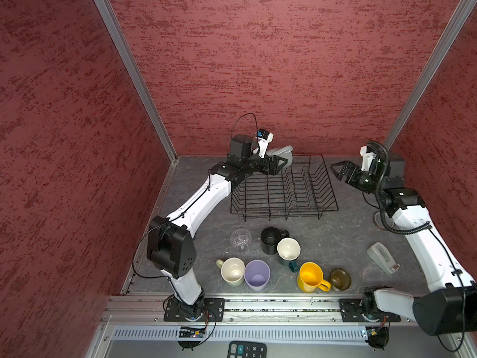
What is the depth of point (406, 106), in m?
1.007
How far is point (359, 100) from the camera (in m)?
0.999
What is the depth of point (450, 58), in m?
0.821
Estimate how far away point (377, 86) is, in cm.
95.5
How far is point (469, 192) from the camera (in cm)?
72.4
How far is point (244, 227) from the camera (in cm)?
96.2
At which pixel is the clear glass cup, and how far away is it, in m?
(241, 240), 0.915 m
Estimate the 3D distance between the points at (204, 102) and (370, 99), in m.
0.769
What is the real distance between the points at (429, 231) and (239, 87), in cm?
84.8
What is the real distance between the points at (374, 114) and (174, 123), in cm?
100.6
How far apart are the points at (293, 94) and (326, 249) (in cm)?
69.0
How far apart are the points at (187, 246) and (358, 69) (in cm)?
91.5
